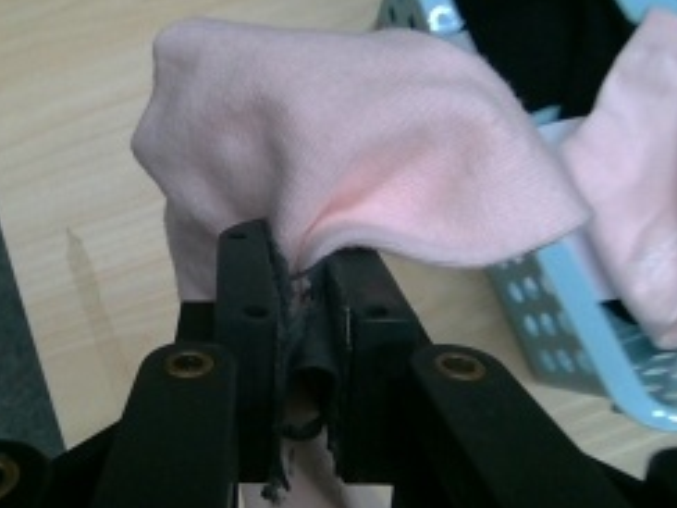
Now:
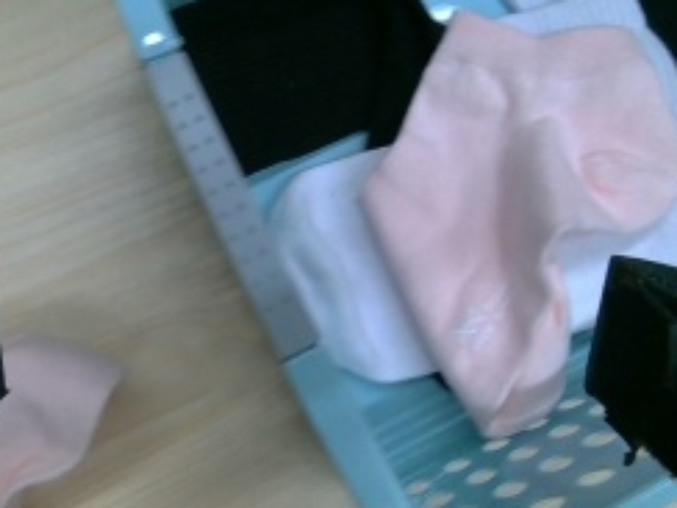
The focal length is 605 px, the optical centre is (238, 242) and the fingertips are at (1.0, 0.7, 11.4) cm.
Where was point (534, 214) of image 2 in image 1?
out of view
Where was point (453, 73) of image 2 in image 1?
[643, 59]
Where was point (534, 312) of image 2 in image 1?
out of view
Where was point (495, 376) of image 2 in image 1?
[669, 299]
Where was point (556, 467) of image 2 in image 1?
out of view
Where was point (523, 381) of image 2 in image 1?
out of view
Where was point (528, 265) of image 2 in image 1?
out of view
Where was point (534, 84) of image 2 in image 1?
out of view
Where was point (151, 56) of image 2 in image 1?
[443, 32]
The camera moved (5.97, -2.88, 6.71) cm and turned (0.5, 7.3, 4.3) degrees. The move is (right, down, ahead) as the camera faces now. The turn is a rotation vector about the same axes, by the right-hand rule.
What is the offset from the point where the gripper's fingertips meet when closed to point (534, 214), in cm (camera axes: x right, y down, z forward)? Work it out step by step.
Same point in image 1: out of view, so can't triangulate
Estimated depth ≈ 19.3 cm
Right of the camera = (x − centre x) × depth ÷ focal length = (534 − 238) × 19.3 ÷ 605 = 9.4 cm
Down from the camera = (y − centre y) × depth ÷ focal length = (214 − 242) × 19.3 ÷ 605 = -0.9 cm
Offset = (right, down, depth) − fingertips = (9.4, -0.9, 19.3) − (1.0, 0.7, 11.4) = (8.4, -1.6, 7.9) cm
Between the fingers? no
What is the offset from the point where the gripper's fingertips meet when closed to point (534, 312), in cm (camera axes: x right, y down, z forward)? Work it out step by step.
Same point in image 1: out of view, so can't triangulate
Estimated depth ≈ 18.9 cm
Right of the camera = (x − centre x) × depth ÷ focal length = (534 − 238) × 18.9 ÷ 605 = 9.2 cm
Down from the camera = (y − centre y) × depth ÷ focal length = (312 − 242) × 18.9 ÷ 605 = 2.2 cm
Offset = (right, down, depth) − fingertips = (9.2, 2.2, 18.9) − (1.0, 0.7, 11.4) = (8.2, 1.5, 7.5) cm
Between the fingers? no
